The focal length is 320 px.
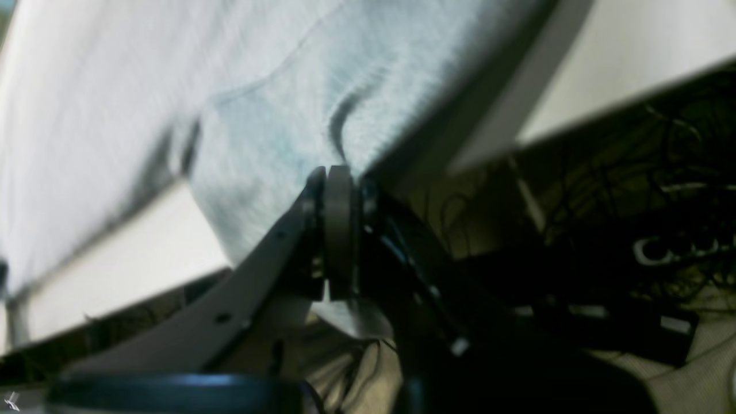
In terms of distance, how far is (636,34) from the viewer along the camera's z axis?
0.107 meters

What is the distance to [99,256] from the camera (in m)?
0.261

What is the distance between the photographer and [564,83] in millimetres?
114

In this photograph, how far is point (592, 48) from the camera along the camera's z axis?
113mm

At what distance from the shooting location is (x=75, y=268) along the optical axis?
0.913ft
